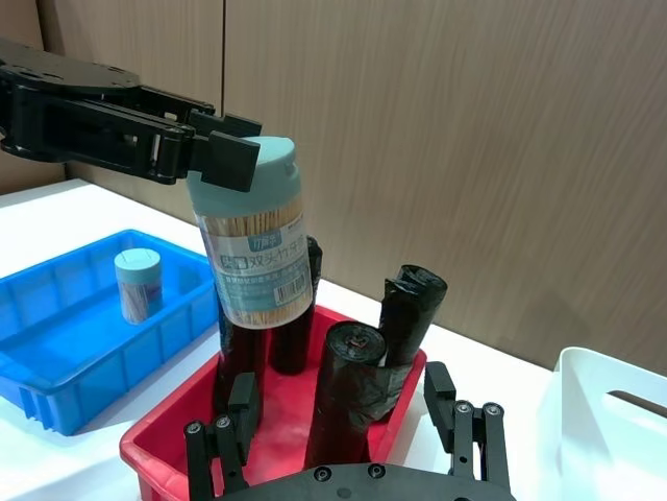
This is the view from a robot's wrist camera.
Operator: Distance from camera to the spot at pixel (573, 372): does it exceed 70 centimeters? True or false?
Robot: False
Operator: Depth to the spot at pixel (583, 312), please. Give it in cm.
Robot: Roughly 50.1 centimeters
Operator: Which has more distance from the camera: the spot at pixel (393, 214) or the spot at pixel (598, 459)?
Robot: The spot at pixel (393, 214)
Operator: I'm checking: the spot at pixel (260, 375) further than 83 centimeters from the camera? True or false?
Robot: False
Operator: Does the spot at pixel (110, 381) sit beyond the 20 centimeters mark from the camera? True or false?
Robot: True
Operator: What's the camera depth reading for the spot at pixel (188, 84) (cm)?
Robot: Roughly 64.7 centimeters
